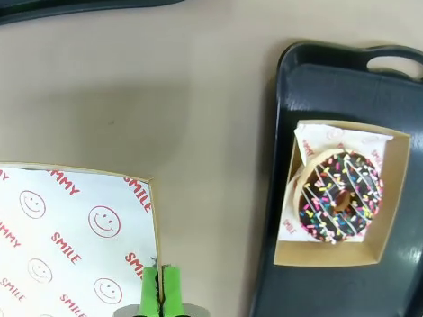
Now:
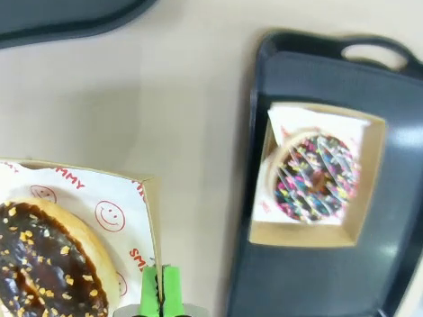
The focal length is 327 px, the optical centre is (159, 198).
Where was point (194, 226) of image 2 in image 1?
[215, 247]
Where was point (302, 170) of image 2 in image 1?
[329, 191]
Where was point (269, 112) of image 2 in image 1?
[295, 131]
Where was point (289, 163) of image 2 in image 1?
[315, 184]
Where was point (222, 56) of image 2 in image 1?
[243, 70]
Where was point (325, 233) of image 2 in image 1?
[348, 252]
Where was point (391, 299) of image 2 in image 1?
[411, 313]
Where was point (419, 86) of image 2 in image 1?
out of view
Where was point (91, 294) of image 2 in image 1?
out of view
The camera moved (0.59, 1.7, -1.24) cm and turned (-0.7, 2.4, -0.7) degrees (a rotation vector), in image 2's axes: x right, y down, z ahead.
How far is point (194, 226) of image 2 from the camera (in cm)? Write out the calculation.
In image 1: (215, 247)
Lens distortion: small
With the camera's turn undone = (215, 247) rotated by (0.7, -2.4, 0.7) degrees = (200, 243)
Disparity in y = 243 − 226 = 17 px
Pixels from centre = 243 − 198 = 45 px
Depth = (focal length × move down − pixels from centre × move ahead) ÷ disparity = (327 × 1.7 − 45 × (-1.24)) ÷ 17 = (555.9 − (-55.8)) ÷ 17 = 611.7 ÷ 17 = 36.0 cm
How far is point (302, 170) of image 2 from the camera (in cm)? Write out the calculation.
In image 1: (329, 191)
Lens distortion: too large to triangulate
Depth by eye ≈ 28.3 cm
